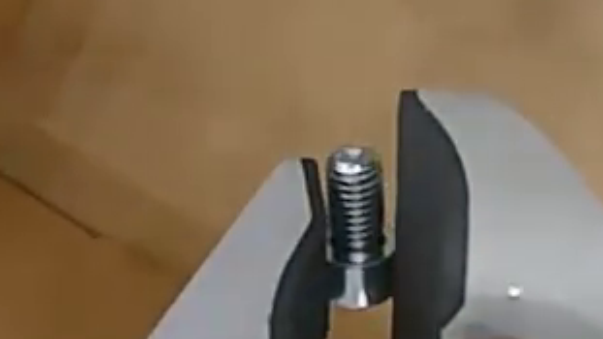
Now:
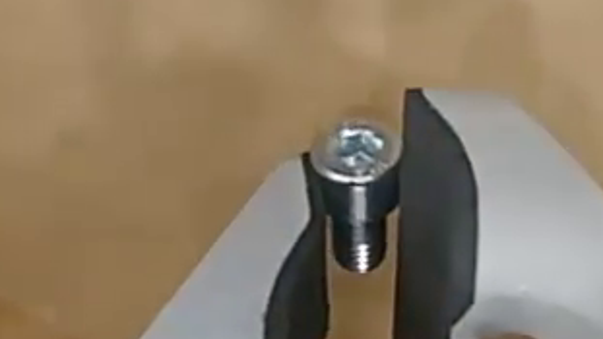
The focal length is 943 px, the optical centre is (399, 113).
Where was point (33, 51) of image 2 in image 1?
[355, 89]
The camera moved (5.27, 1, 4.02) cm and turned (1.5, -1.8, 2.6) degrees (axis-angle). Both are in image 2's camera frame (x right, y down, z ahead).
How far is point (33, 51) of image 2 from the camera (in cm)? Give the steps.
In image 1: (355, 89)
Lens distortion: small
Without the rotation = (355, 89) rotated by (-1.5, 1.8, -2.6) degrees = (384, 115)
Shift in x = 384 - 33 = 351 px
Pixels from centre = 384 - 399 = -15 px
Depth = (focal length · move right - pixels from centre · move ahead) / shift = (943 · 5.27 - (-15) · 4.02) / 351 = (4969.61 - (-60.3)) / 351 = 5029.91 / 351 = 14.3 cm
